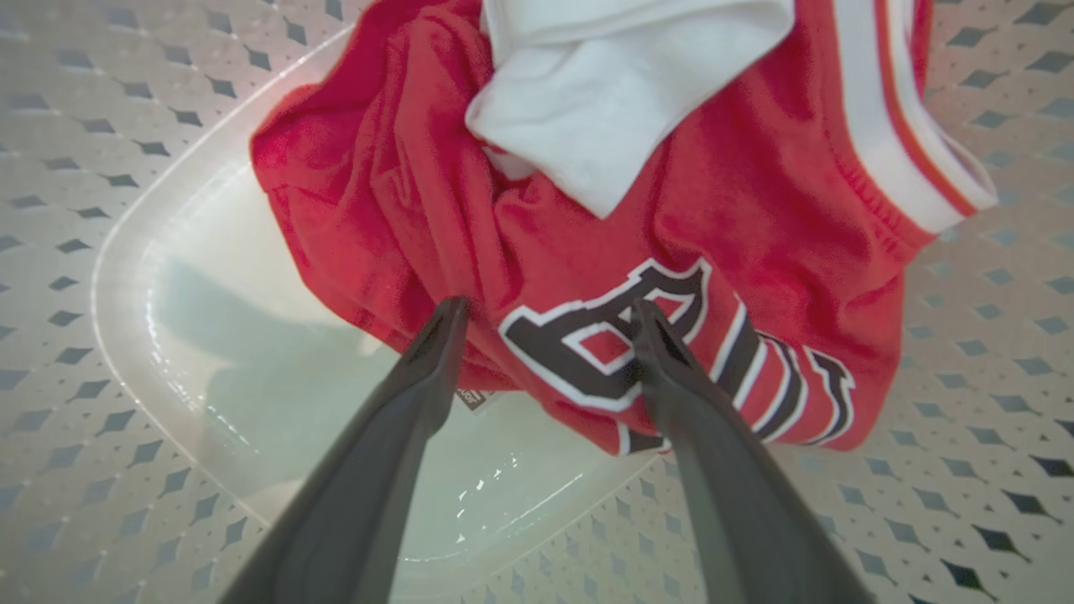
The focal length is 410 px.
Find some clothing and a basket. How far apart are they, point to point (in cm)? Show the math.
Clothing: pixel (393, 193), depth: about 11.1 cm
Basket: pixel (83, 184), depth: about 9.0 cm
Offset in the image plane: about 6.7 cm
Depth offset = 11.1 - 9.0 = 2.1 cm
Straight-line distance = sqrt(offset in the image plane^2 + depth offset^2) = sqrt(6.7^2 + 2.1^2) = 7.0 cm
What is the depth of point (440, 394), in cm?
8.2
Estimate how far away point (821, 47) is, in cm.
8.7
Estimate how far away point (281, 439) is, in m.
0.145
